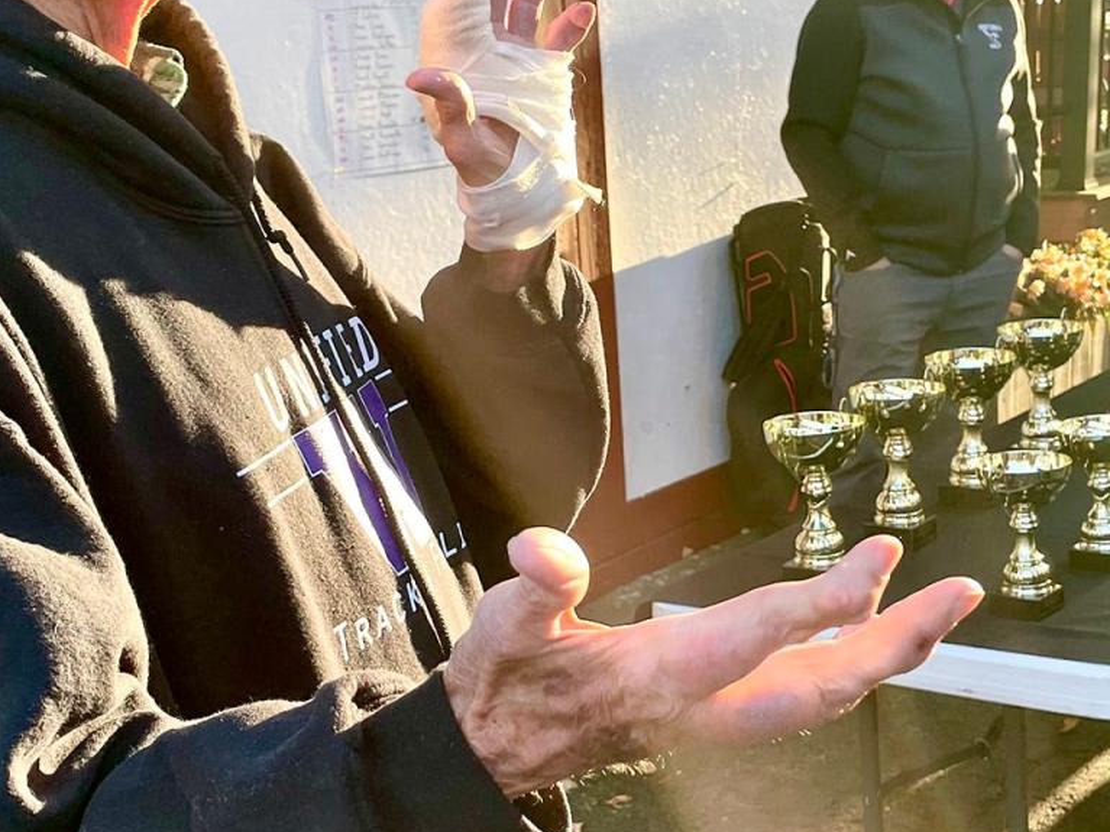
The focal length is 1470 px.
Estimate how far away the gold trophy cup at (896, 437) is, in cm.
311.3
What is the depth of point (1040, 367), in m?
3.33
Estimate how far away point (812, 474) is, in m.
2.99
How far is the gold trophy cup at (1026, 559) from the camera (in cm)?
282.0
